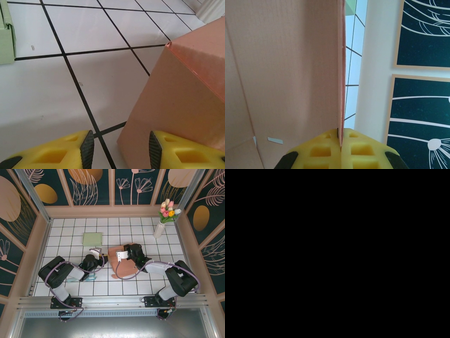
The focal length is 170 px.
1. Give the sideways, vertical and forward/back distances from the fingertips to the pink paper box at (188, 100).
right by 3.0 cm / up by 2.8 cm / back by 0.4 cm
